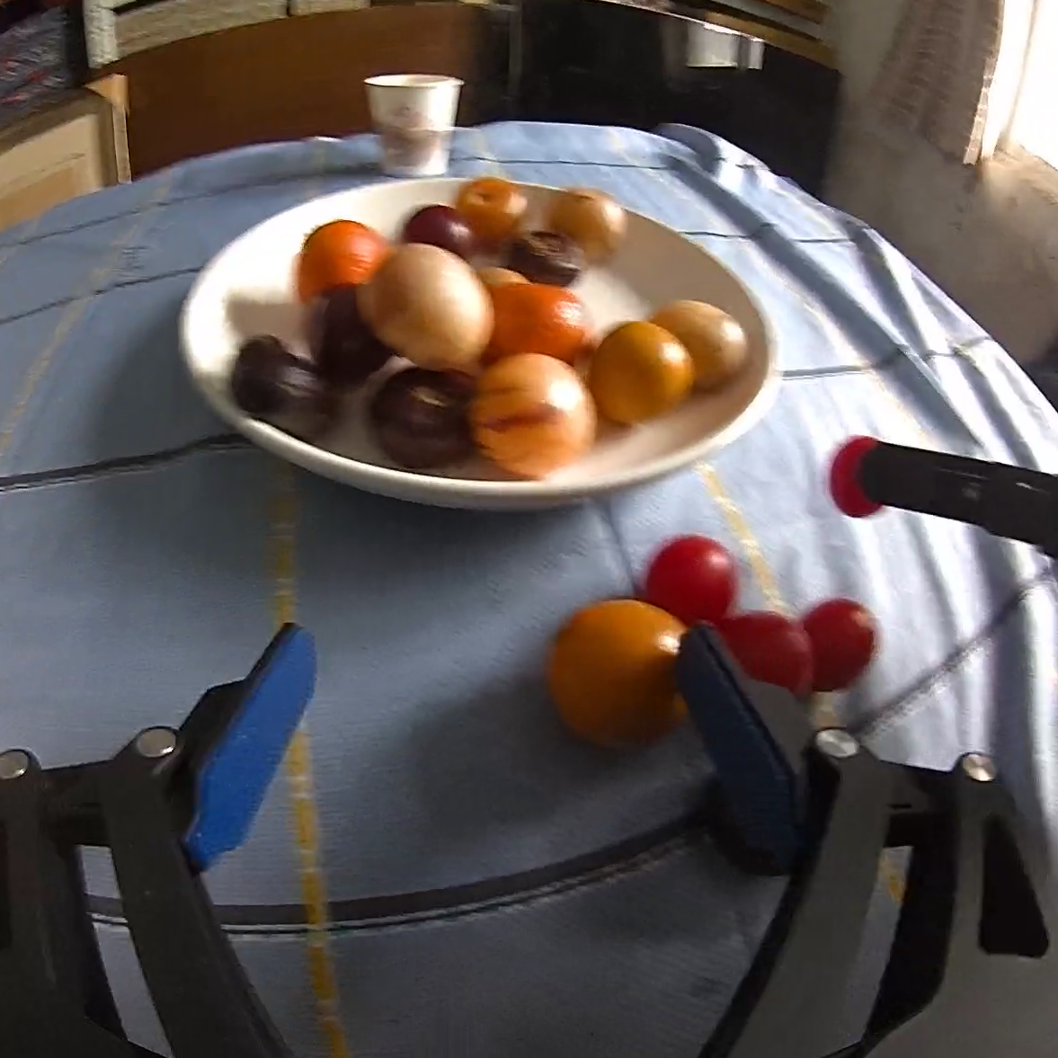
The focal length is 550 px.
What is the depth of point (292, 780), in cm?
12.4
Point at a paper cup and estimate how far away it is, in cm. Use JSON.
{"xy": [413, 109], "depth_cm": 35.3}
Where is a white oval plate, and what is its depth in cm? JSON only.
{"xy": [239, 300], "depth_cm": 22.2}
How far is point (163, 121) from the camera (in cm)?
83.1
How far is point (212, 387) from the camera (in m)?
0.16
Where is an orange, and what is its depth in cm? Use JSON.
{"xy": [614, 661], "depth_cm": 11.9}
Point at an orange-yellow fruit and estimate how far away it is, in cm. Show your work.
Position in the image: (638, 377)
Edges: (623, 324), (655, 416)
Span in the image = √((655 − 623)² + (416 − 324)²) = 97 px
Real span ≈ 3.4 cm
Depth = focal length × real span ÷ span in the image = 550 × 3.4 ÷ 97 = 19.3 cm
